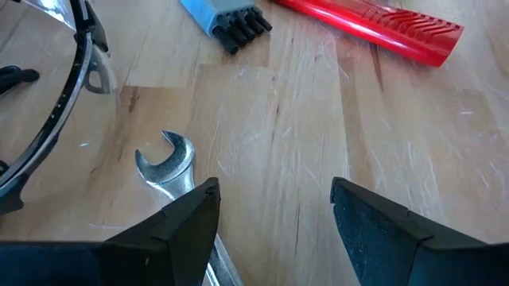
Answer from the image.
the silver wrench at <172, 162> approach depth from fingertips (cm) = 2.1
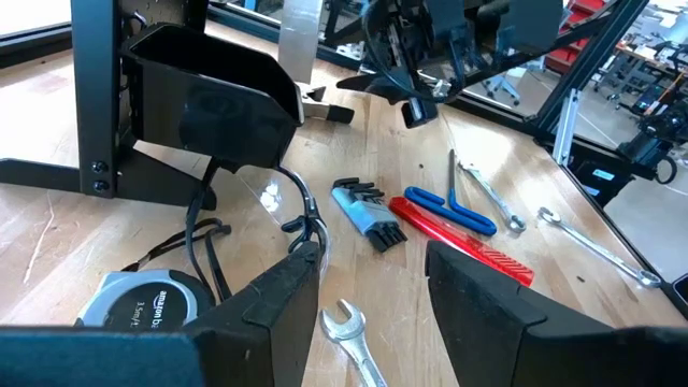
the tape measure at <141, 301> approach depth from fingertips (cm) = 3.9
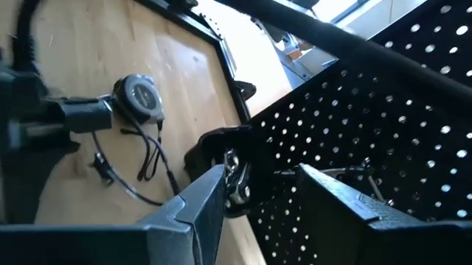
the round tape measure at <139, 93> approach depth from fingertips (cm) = 20.0
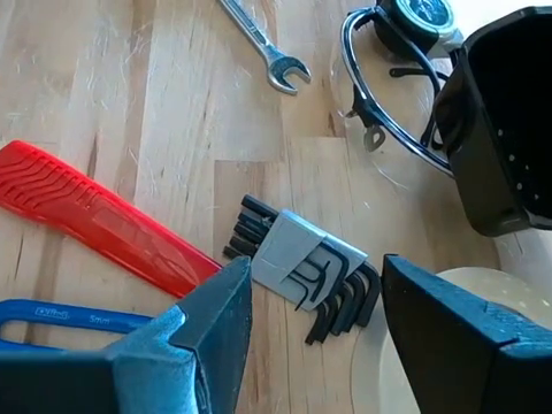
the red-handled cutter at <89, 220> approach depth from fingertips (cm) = 7.6
